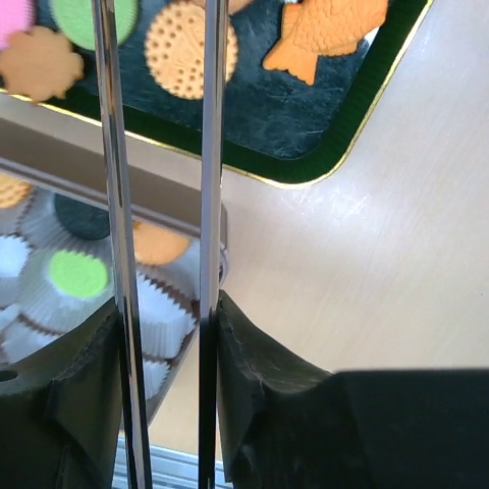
1. In the picture, does the orange cookie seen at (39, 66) sit to the left or to the right of the jaws of the gripper? Answer in JSON.
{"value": "left"}
2. Are the gripper's fingertips right or left of the tray seen at (290, 131) from this viewpoint? Answer in JSON.
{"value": "left"}
